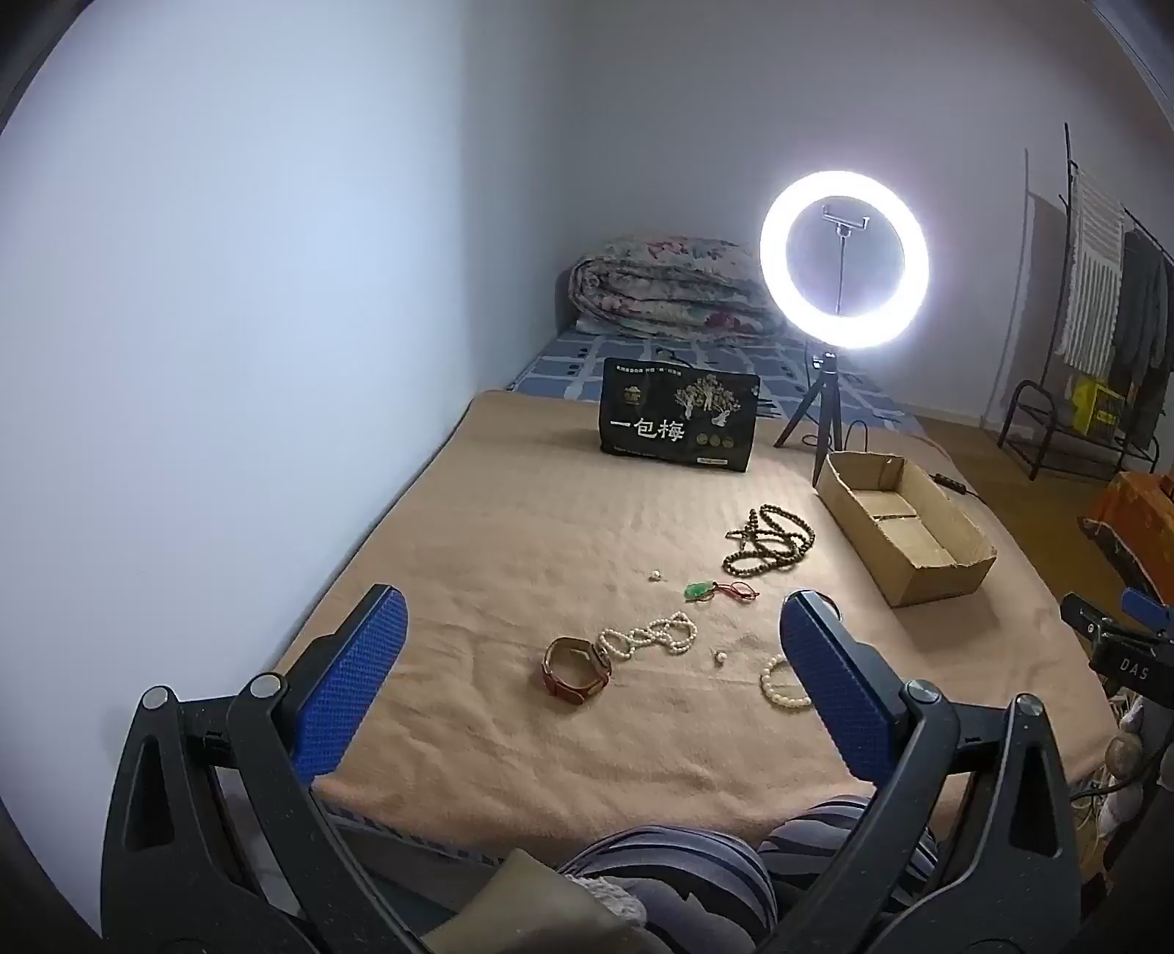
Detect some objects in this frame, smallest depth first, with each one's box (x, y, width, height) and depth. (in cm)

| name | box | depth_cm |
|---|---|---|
| brown leather wristwatch | [542, 637, 70, 68] | 37.2 |
| white pearl necklace | [597, 612, 101, 49] | 40.2 |
| cardboard box | [817, 452, 179, 155] | 49.8 |
| dark bead necklace | [722, 504, 93, 74] | 50.9 |
| ring light | [761, 171, 168, 178] | 55.1 |
| black package bag | [599, 358, 161, 114] | 66.9 |

